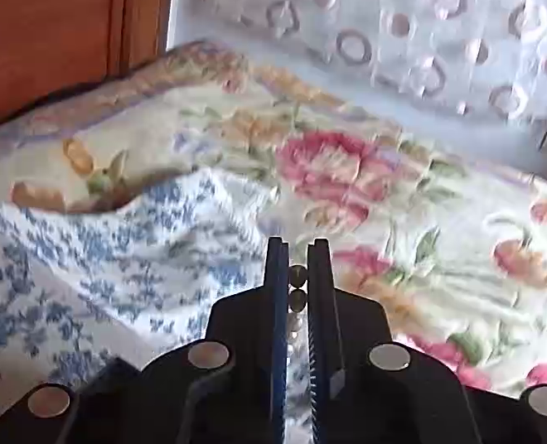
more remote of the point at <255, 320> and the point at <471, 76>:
the point at <471, 76>
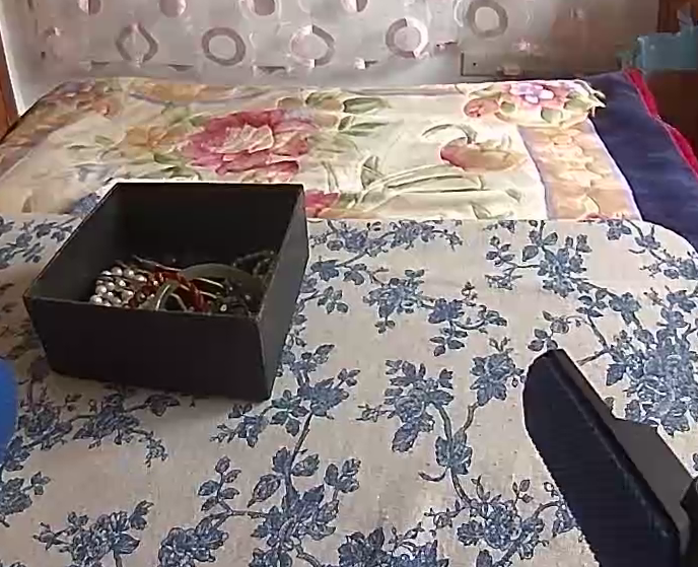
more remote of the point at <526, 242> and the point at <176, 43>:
the point at <176, 43>
